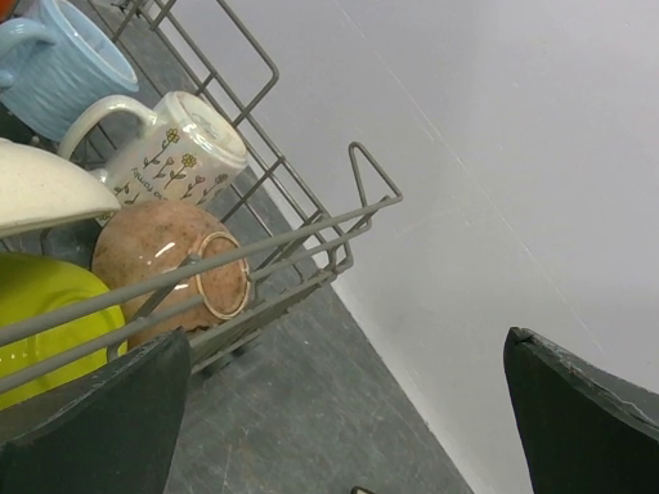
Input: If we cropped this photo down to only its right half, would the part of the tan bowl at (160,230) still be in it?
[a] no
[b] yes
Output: a
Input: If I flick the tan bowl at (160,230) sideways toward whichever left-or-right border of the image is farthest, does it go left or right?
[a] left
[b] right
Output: b
